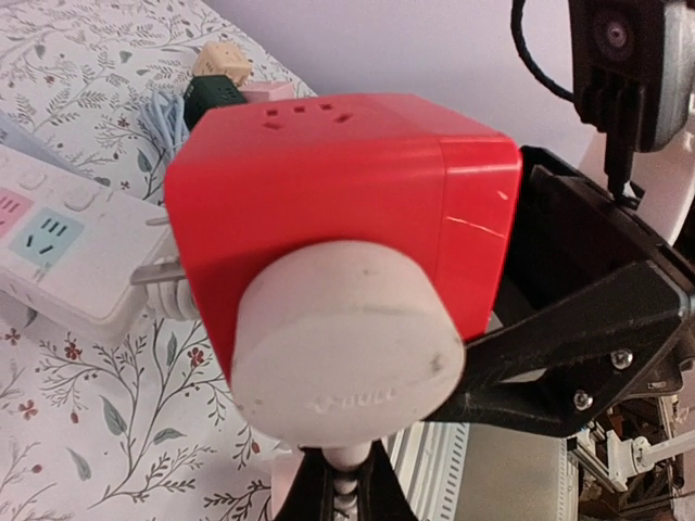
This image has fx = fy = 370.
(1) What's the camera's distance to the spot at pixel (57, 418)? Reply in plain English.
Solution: I'd say 189 mm.
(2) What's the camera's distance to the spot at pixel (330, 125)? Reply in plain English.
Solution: I'd say 61 mm.
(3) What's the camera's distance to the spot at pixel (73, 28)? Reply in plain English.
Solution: I'd say 340 mm.
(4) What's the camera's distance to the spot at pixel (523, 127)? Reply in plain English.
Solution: I'd say 622 mm.
